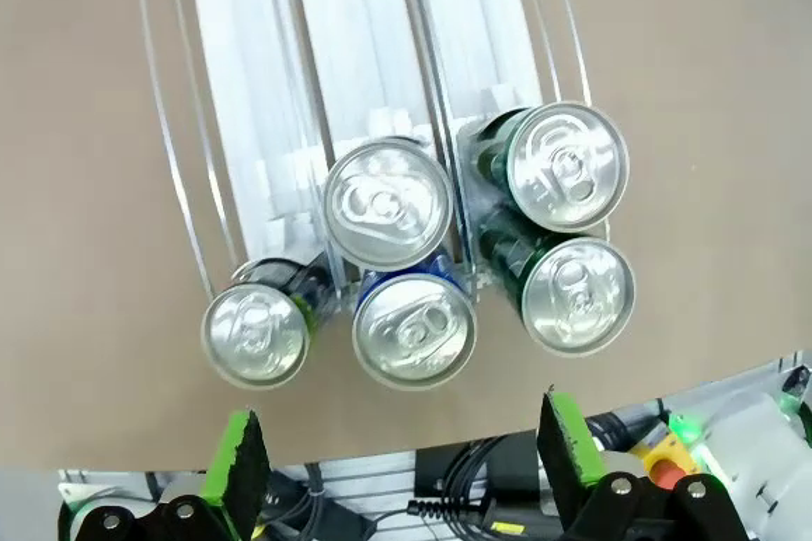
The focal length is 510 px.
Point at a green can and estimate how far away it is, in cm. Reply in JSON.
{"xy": [581, 295], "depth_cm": 20.3}
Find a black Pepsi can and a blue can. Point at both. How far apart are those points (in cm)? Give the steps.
Black Pepsi can: pixel (258, 334), depth ≈ 23.2 cm
Blue can: pixel (415, 330), depth ≈ 21.1 cm
Offset in the image plane ≈ 7.1 cm
Depth offset = 23.2 - 21.1 = 2.1 cm
Straight-line distance = √(offset in the image plane² + depth offset²) = √(7.1² + 2.1²) = 7.4 cm
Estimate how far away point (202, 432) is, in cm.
40.1
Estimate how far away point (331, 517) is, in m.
0.582
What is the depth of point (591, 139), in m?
0.186
